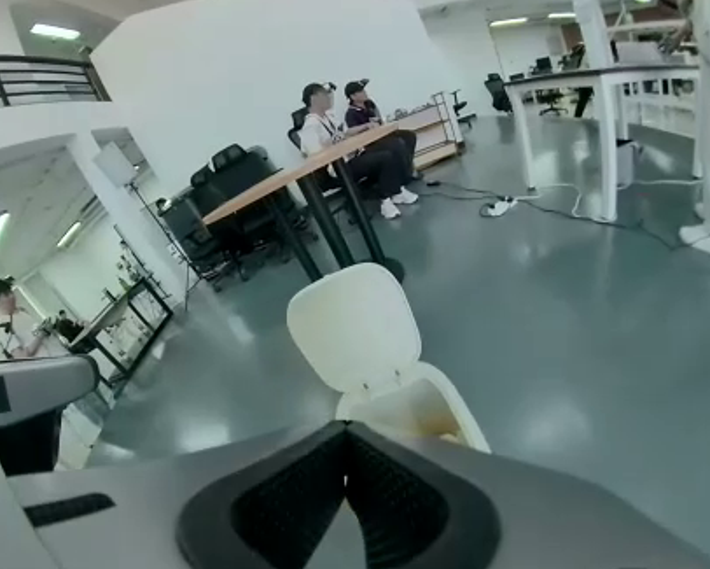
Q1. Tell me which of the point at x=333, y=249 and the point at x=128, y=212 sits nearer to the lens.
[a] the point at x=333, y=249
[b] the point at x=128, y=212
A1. a

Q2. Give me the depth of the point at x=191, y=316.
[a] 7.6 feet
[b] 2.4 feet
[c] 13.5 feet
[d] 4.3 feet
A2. a

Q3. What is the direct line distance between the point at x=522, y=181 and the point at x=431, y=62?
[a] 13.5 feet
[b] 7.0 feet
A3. b

